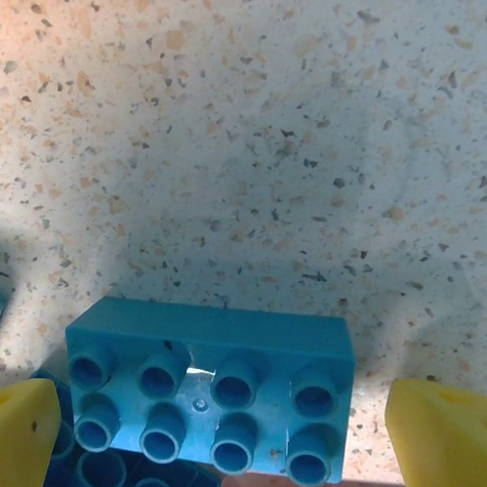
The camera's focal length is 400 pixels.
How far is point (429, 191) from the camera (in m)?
0.086
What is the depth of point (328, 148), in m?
0.088
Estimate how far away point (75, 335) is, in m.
0.092
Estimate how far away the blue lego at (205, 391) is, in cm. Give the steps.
True span ≈ 6.1 cm
Edge pixels: (71, 379), (349, 404)
Span in the image = sqrt((349 - 71)^2 + (404 - 379)^2) = 279 px
Distance from the camera = focal length * true span / span in the image = 400 * 6.1 / 279 = 8.7 cm
